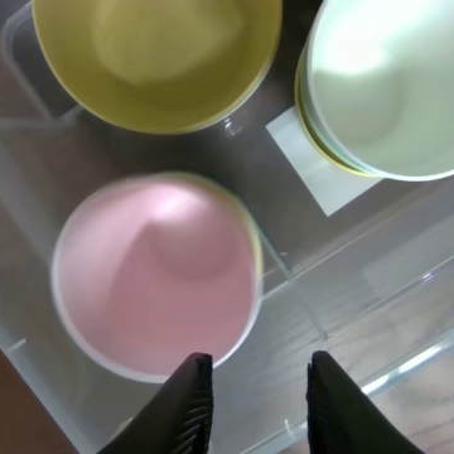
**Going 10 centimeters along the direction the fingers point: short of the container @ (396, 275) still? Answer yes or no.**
yes

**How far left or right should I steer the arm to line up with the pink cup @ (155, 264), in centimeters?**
left: 3.6 centimeters

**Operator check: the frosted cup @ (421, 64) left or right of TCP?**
right

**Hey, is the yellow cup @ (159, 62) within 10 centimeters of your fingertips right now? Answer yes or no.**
no

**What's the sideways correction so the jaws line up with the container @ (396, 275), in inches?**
right: 3.9 inches

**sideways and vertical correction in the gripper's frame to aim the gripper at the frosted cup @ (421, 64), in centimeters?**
right: 8.2 centimeters, up: 5.6 centimeters

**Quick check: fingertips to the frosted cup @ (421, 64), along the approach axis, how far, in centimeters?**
13.6 centimeters

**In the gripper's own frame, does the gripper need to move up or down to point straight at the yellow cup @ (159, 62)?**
up

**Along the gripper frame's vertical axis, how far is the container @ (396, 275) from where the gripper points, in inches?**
down: 3.1 inches

